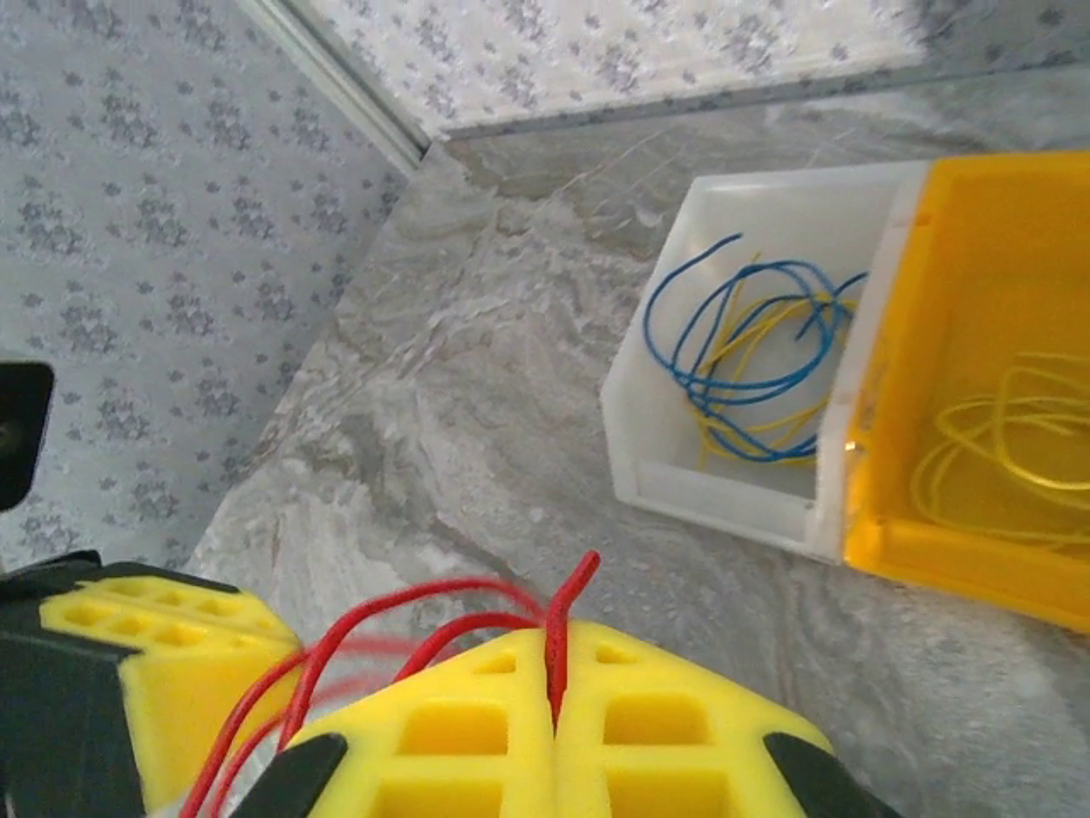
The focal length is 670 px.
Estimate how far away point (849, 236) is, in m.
0.338
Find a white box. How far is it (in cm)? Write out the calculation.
Location: (842, 220)
Opposite edges: (710, 525), (789, 172)
Apparent span = √((789 − 710)² + (525 − 172)²) = 362 px
Physical span ≈ 18.4 cm
Depth = focal length × physical span / apparent span = 670 × 18.4 / 362 = 34.1 cm
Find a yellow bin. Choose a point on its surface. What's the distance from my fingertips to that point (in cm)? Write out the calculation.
Where the fingertips would meet: at (554, 661), depth ≈ 9.3 cm
Yellow bin: at (966, 495), depth ≈ 29.4 cm
Forward = object depth − fingertip depth = 29.4 − 9.3 = 20.1 cm
Right of the fingertips ≈ 18.6 cm
Down from the fingertips ≈ 0.3 cm
Distance = √(forward² + right² + down²) = √(20.1² + 18.6² + 0.3²) = 27.4 cm
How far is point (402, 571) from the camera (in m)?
0.470
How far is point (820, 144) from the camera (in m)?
0.441
